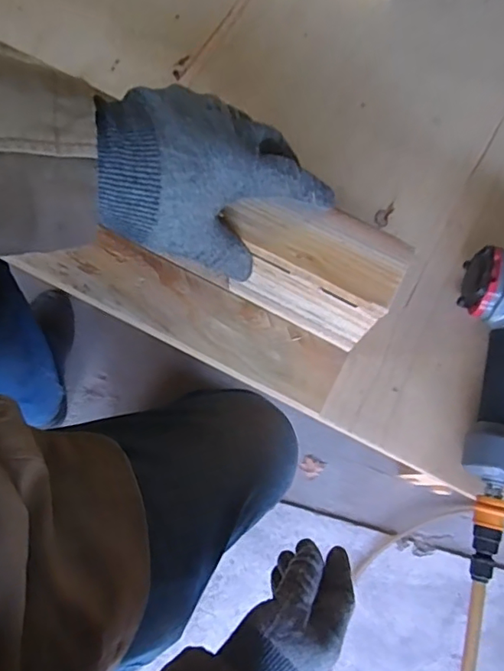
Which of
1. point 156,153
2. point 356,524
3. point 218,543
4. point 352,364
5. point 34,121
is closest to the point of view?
point 34,121

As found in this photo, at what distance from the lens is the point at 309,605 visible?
0.407m

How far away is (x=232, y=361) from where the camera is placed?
44.8 centimetres

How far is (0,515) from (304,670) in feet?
0.827

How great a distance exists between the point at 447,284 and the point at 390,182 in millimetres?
114

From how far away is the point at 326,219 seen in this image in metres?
0.368

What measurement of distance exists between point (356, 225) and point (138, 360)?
2.521 feet

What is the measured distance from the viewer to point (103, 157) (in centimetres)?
29.3

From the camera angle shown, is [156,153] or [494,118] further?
[494,118]

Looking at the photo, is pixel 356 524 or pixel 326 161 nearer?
pixel 326 161

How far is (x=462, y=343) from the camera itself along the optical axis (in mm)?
476

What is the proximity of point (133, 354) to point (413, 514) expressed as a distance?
634 millimetres

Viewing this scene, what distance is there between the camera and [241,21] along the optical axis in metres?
0.562

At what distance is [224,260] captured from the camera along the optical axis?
0.357 m

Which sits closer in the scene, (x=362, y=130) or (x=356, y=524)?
(x=362, y=130)

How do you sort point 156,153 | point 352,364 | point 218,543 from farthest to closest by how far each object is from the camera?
1. point 218,543
2. point 352,364
3. point 156,153

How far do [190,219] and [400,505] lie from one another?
85.6 centimetres

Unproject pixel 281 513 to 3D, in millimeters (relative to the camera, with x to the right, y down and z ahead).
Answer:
(58, 348, 1004)

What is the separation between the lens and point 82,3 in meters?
0.560

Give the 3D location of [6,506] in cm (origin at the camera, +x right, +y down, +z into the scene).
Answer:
(-18.0, 12.7, 39.0)

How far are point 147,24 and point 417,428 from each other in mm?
475

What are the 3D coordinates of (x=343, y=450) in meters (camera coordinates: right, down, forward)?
(0.182, 0.229, 1.023)

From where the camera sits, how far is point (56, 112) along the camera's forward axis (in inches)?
10.85
